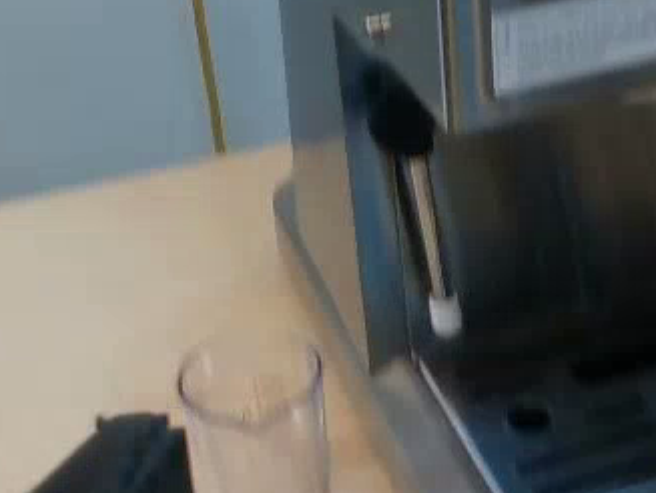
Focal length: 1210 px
direct distance the steam wand seen at (428, 235)–pixel (269, 323) = 19 centimeters
farther target (pixel (582, 427), pixel (269, 323)) = pixel (269, 323)
depth at the steam wand seen at (428, 235) = 48 centimeters
camera range to pixel (544, 231) = 52 centimeters
true distance pixel (544, 231) to pixel (600, 209) = 3 centimeters
pixel (600, 209) depth estimate = 52 centimeters
pixel (452, 389) z distance from camera = 51 centimeters
